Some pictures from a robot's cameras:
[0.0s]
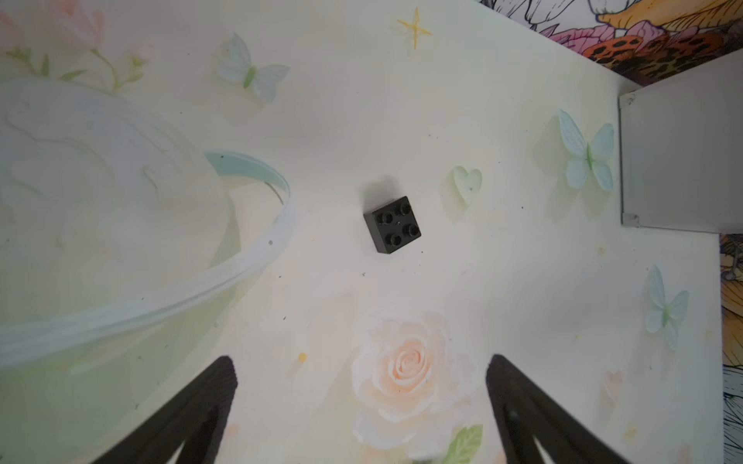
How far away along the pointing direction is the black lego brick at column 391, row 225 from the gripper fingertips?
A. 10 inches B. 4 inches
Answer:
B
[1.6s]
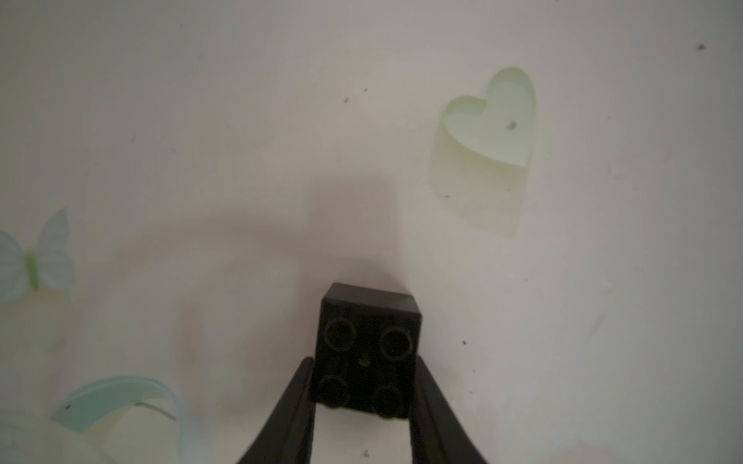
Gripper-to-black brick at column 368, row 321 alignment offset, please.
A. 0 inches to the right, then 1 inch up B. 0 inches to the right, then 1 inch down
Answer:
A
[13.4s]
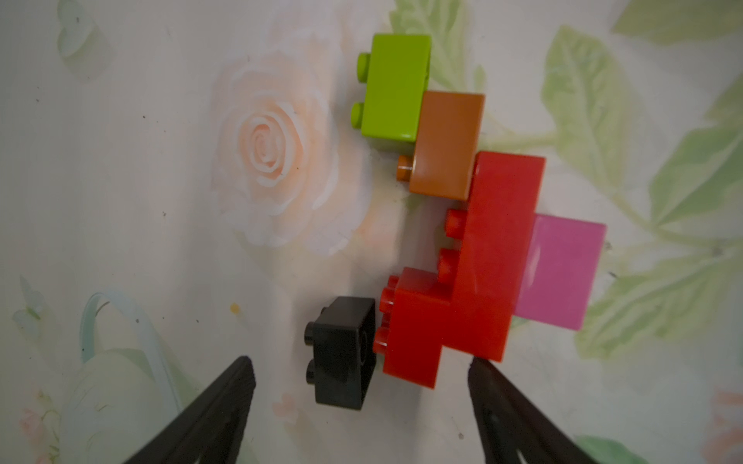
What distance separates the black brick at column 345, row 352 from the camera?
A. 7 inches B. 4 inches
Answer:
B
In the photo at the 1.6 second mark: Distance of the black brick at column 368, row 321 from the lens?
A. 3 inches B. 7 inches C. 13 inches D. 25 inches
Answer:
A
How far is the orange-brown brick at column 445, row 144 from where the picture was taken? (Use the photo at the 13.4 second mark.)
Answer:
4 inches
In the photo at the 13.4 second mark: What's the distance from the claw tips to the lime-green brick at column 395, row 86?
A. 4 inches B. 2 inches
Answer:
A
